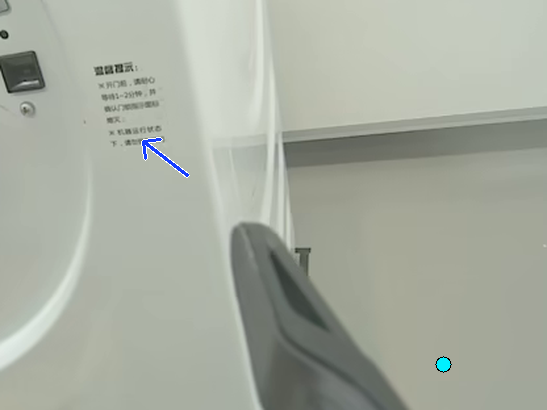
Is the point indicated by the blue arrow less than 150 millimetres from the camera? No.
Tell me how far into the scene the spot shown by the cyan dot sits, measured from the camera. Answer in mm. 732
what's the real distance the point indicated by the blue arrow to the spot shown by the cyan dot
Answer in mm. 512
